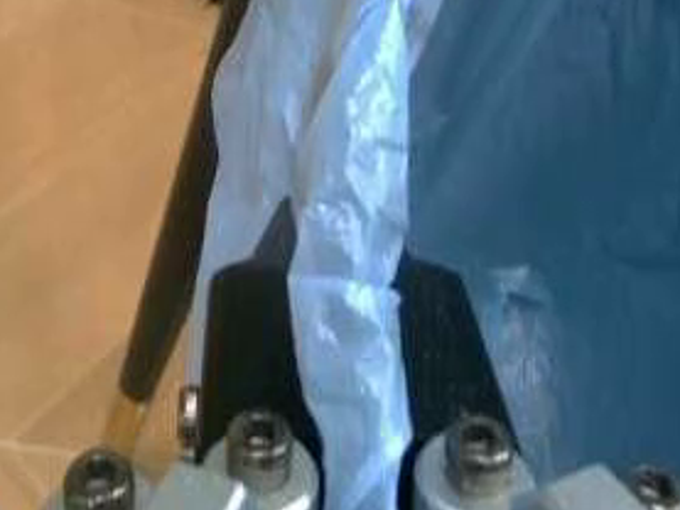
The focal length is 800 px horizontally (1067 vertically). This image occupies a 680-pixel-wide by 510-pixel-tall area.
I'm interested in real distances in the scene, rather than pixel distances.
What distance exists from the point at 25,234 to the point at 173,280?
267 mm

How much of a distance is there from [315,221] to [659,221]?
0.513ft

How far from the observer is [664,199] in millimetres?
228

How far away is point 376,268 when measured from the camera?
0.105 m

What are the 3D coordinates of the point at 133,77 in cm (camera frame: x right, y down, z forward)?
(-21.2, -13.8, 80.3)

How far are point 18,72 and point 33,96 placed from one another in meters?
0.027

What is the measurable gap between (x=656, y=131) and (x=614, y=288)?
0.131 ft

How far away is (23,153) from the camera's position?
2.343ft

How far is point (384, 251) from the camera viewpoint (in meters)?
0.106

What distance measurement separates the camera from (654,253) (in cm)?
23.5

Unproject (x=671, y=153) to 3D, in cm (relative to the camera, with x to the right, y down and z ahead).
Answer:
(8.8, -2.0, 22.2)

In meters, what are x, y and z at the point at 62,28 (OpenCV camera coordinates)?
(-0.286, -0.176, 0.796)

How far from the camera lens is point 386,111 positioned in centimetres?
10.5

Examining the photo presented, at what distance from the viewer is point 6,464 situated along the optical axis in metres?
0.586

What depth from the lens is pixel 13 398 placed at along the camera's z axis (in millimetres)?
612

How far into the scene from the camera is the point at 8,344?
0.629 meters
